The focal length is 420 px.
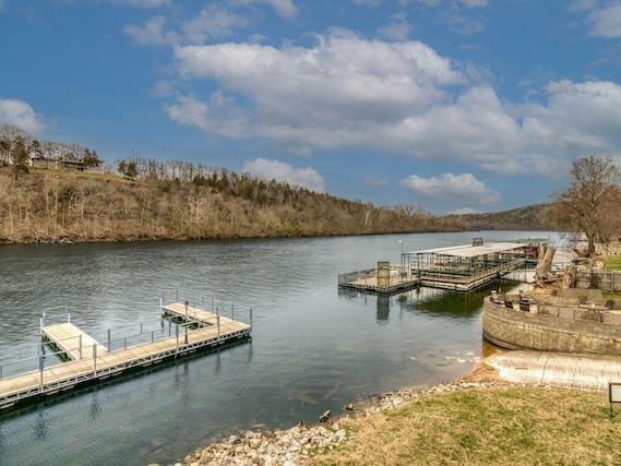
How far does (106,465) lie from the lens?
14.5 m

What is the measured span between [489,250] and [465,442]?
51588mm

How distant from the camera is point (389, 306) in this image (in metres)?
41.9

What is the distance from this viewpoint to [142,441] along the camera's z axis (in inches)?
631

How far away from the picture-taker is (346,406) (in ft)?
61.7

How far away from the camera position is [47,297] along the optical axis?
137ft

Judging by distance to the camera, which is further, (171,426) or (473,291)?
(473,291)

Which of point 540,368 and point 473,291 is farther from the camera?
point 473,291

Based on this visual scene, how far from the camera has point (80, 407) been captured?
1895 centimetres

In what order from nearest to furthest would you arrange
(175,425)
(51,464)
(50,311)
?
(51,464) < (175,425) < (50,311)

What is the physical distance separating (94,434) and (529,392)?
58.4 feet

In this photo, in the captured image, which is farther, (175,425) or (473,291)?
(473,291)

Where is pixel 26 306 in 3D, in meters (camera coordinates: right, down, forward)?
(-25.84, 6.68, 38.10)

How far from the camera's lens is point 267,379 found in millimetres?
22471

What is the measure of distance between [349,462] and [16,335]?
27.7 metres

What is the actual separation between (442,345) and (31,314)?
3324 centimetres

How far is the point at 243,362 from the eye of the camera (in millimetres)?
25092

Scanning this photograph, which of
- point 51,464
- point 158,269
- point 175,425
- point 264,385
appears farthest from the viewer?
point 158,269

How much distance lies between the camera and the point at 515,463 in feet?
40.3

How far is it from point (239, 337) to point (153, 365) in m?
6.82

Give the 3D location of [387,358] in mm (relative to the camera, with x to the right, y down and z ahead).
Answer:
(4750, 7711, 25929)

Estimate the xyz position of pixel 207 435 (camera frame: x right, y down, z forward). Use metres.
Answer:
(-4.00, 7.92, 16.39)

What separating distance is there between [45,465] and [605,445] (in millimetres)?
18269
